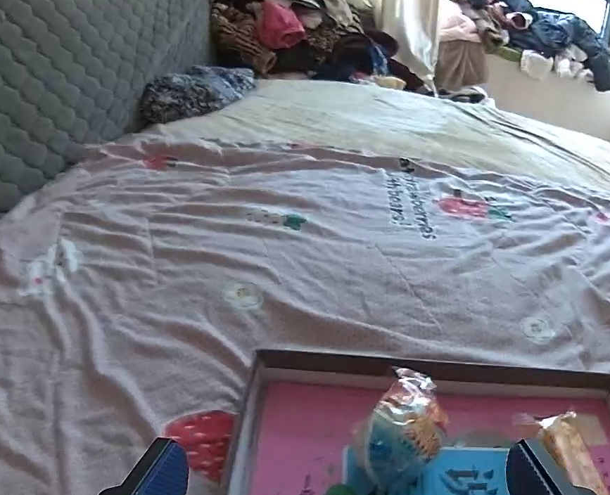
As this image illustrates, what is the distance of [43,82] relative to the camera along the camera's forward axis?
64.9cm

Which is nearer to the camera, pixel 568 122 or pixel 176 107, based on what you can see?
pixel 176 107

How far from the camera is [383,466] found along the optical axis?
0.218m

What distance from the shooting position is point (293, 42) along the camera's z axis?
143.6 centimetres

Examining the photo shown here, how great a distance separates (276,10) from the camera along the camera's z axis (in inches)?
56.77

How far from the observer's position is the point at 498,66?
2.267m

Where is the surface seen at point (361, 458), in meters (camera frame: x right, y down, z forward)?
(0.032, 0.121, 0.227)

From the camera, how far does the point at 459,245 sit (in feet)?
1.567

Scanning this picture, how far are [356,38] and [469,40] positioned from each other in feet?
3.205

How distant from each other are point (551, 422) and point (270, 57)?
4.876 feet

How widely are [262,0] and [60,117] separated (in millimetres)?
1097

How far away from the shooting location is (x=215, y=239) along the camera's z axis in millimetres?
463

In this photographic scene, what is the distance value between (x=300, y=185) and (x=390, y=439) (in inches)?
16.53

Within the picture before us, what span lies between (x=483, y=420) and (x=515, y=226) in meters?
0.351

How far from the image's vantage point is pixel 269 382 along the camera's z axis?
0.306m

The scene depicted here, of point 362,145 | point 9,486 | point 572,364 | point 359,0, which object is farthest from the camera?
point 359,0

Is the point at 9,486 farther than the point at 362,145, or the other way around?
the point at 362,145

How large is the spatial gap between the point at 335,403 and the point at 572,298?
0.951 ft

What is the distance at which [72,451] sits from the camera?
0.247 meters

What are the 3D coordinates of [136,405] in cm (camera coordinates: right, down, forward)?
(-12.5, 10.9, 28.5)

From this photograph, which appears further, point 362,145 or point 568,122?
point 568,122

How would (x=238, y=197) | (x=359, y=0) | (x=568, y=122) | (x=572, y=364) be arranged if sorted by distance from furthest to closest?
(x=568, y=122) → (x=359, y=0) → (x=238, y=197) → (x=572, y=364)

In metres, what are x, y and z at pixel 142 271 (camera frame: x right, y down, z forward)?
(-0.164, 0.020, 0.416)
